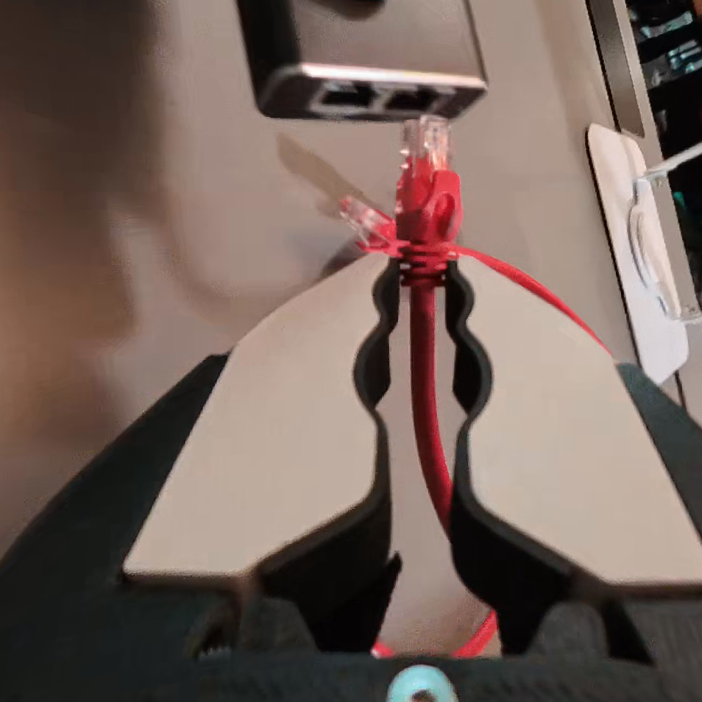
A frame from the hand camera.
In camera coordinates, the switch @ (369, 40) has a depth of 12 cm.
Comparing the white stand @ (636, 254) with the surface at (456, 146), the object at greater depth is the white stand @ (636, 254).
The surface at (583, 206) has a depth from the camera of 42 cm.
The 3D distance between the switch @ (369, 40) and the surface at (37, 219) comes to 9 cm.
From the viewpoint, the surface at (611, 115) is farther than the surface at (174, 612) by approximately 45 cm.
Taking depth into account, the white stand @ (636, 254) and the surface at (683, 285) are 19 cm apart.
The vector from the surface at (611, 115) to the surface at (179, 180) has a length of 48 cm.
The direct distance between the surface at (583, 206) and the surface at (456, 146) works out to 17 cm.
